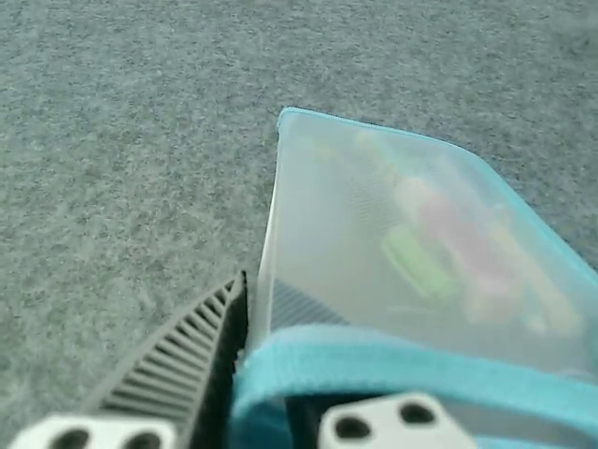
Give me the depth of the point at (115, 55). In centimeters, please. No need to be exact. Maybe 29 cm.
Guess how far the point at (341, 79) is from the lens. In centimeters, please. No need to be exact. The depth is 29 cm.
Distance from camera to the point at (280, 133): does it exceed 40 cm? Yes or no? No
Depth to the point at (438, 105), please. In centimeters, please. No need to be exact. Approximately 28 cm.
